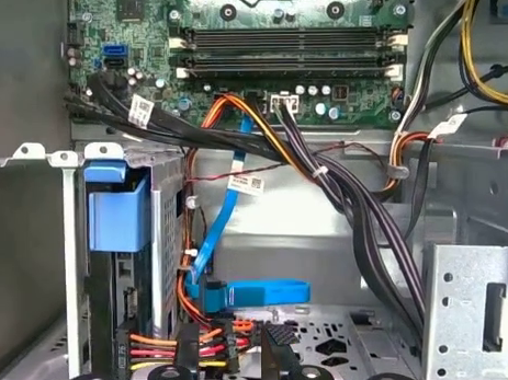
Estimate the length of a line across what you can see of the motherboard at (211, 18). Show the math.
Physical size ≈ 24.5 cm
Opposite edges: (69, 18), (408, 18)
Apparent size = 408 − 69 = 339 px
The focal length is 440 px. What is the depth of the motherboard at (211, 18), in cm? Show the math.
Distance from the camera = focal length × physical size ÷ apparent size = 440 × 24.5 ÷ 339 = 31.8 cm
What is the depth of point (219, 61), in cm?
30.9
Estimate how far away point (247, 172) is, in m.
0.275
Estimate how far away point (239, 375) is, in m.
0.262
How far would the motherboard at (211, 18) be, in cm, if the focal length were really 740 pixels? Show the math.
Distance from the camera = focal length × physical size ÷ apparent size = 740 × 24.5 ÷ 339 = 53.5 cm
